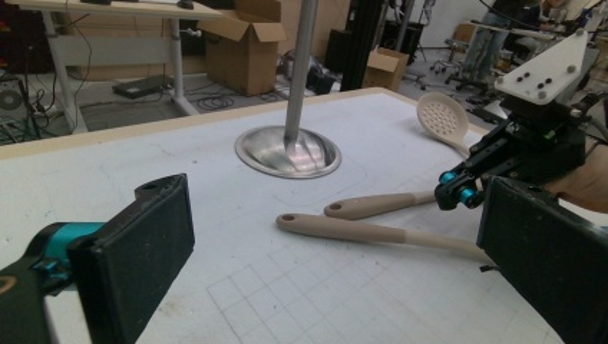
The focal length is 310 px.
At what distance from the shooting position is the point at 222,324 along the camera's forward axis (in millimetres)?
216

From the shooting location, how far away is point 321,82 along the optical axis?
7.934 feet

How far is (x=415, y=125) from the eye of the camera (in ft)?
1.973

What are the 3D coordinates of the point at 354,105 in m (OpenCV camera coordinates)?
(0.106, -0.140, 0.652)

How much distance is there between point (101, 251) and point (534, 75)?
12.76 inches

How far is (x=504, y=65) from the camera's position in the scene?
355.5 cm

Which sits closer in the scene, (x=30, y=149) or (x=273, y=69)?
(x=30, y=149)

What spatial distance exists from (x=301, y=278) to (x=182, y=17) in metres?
1.492

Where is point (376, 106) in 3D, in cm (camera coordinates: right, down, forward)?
(15.3, -13.9, 66.2)

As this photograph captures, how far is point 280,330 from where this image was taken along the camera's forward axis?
0.718 ft

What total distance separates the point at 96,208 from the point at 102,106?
1902 millimetres

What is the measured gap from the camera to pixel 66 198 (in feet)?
0.973

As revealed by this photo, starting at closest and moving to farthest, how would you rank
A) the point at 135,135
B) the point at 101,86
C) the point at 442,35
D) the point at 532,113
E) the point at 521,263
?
1. the point at 521,263
2. the point at 532,113
3. the point at 135,135
4. the point at 101,86
5. the point at 442,35

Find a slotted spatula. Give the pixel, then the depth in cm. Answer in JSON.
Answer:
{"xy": [380, 207], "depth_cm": 34.1}

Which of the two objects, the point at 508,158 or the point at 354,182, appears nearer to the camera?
the point at 508,158

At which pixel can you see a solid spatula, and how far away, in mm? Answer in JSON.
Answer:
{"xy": [359, 231], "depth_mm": 296}

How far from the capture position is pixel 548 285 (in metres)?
0.069

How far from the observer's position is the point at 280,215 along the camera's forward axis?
0.304m

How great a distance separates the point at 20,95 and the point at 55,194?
1384 mm

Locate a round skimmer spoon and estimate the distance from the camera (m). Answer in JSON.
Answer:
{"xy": [440, 119], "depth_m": 0.564}
